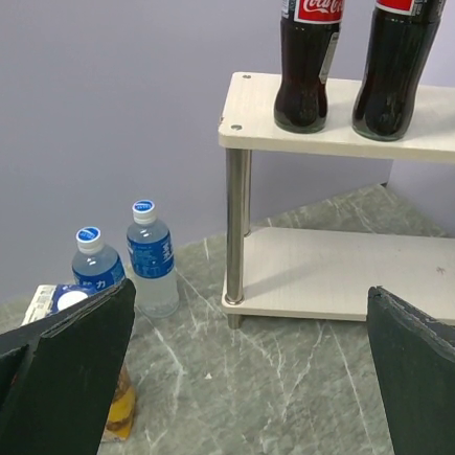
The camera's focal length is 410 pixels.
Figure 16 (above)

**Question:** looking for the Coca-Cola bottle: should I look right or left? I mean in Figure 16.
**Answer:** right

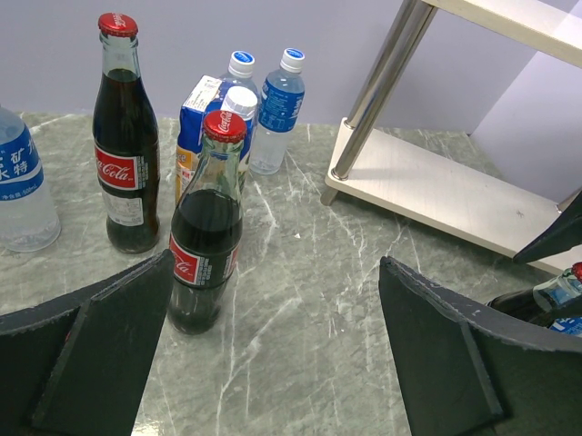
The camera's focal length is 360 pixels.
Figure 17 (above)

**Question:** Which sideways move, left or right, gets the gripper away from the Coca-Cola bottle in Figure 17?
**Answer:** right

